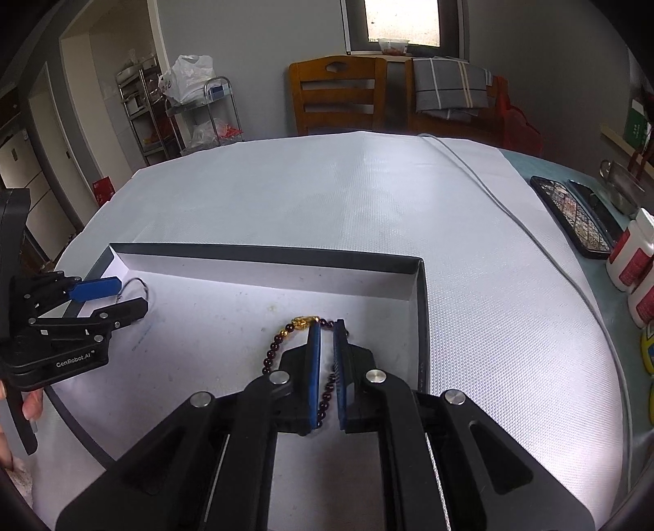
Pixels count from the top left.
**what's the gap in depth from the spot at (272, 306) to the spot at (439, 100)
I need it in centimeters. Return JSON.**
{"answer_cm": 53.5}

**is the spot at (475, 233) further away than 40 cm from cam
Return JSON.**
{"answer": false}

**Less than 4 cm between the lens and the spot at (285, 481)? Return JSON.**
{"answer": false}

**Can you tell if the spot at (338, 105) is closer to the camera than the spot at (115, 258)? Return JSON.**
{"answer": false}

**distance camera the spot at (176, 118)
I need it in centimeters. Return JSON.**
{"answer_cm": 103.0}

